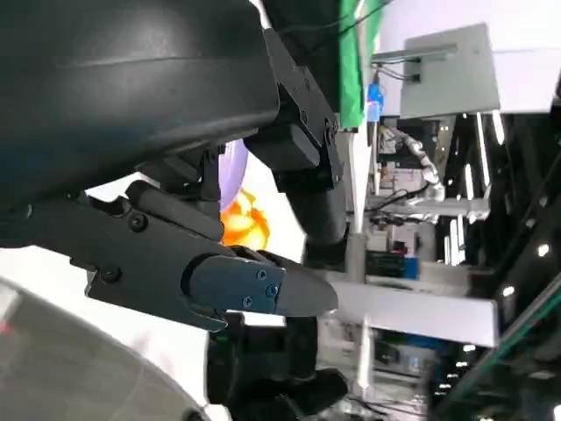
closest to lens, the point at 445,364 or the point at 352,299 ... point at 352,299
spatial distance the point at 434,298 to the point at 403,296 (metres) ... 0.3
the point at 420,346 → the point at 352,299 length (metres) ... 1.9
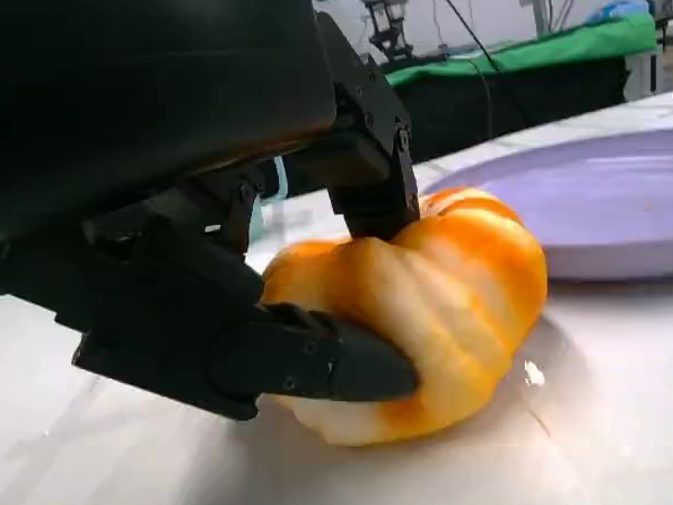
closest to lens, the point at 412,303 or the point at 43,375 ... point at 412,303
spatial distance the point at 608,125 to the point at 445,329 (metres) ... 0.5
the point at 43,375 → the point at 102,462 length (metres) ... 0.1
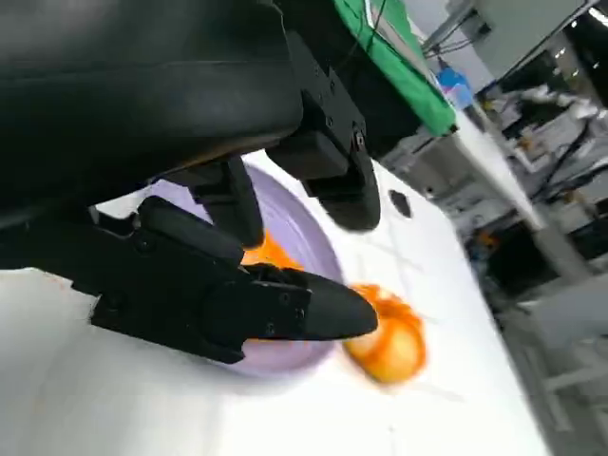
closest to lens, the point at 467,305 or the point at 485,210 ... point at 467,305
spatial distance the point at 467,305 to the point at 545,325 (metres) ... 2.8
the point at 485,210 → the point at 434,351 length (metres) ... 2.2
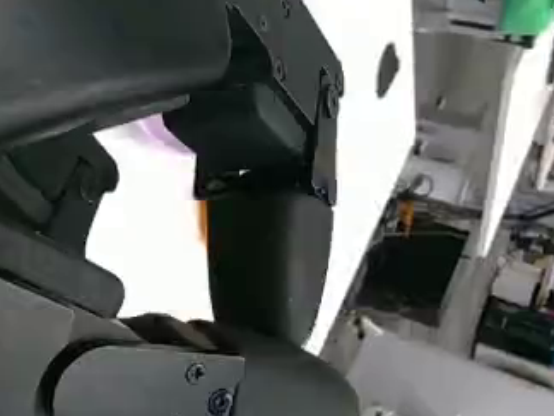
closest to lens, the point at 365,346 or the point at 426,7 ... point at 426,7
spatial distance the point at 165,295 to the point at 426,7 (metres) ... 0.8
the point at 365,346 → the point at 537,399 length (metres) ... 0.9
